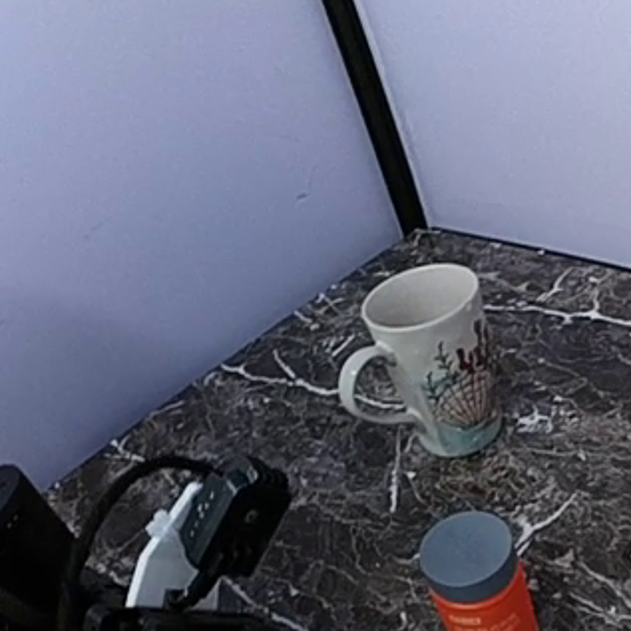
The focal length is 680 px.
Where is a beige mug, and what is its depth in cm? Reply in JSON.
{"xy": [419, 337], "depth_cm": 48.6}
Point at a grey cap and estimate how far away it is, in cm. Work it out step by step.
Pixel: (468, 558)
Edges: (420, 557), (516, 557)
Span in the image = 516 - 420 = 96 px
Actual span ≈ 5.1 cm
Depth = focal length × actual span / span in the image = 680 × 5.1 / 96 = 36.1 cm
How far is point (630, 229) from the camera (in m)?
0.70
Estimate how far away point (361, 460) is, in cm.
59.8
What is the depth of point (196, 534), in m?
0.29
